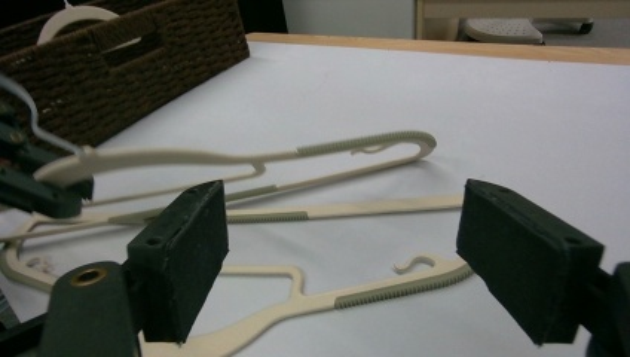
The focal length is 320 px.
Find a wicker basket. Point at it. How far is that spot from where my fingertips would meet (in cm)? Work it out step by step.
Where the fingertips would meet: pixel (340, 197), depth ≈ 11.2 cm
Wicker basket: pixel (97, 84), depth ≈ 38.7 cm
Forward = object depth - fingertip depth = 38.7 - 11.2 = 27.5 cm
Right of the fingertips ≈ -27.1 cm
Down from the fingertips ≈ -12.0 cm
Straight-line distance = √(forward² + right² + down²) = √(27.5² + (-27.1)² + (-12.0)²) = 40.4 cm
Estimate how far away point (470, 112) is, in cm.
31.8
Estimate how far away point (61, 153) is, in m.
0.38
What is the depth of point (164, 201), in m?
0.30
